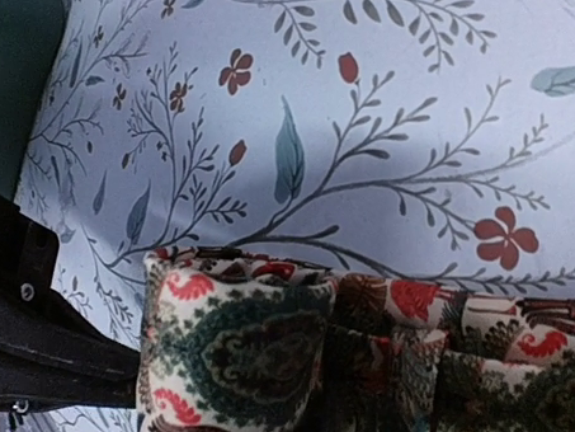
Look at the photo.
Input: to reach the fabric at x=535, y=397 do the jaws go right? True or false?
Output: true
